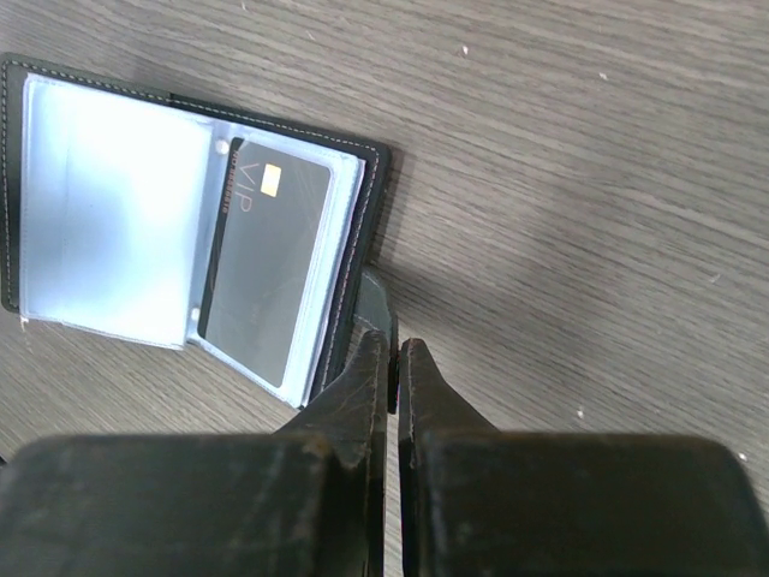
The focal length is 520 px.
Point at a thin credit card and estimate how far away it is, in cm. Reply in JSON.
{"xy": [274, 183], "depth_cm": 18.7}
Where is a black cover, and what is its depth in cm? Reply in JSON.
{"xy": [16, 65], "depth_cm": 17.9}
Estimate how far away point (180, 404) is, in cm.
24.4
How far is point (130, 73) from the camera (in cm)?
23.3
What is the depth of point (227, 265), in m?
0.203
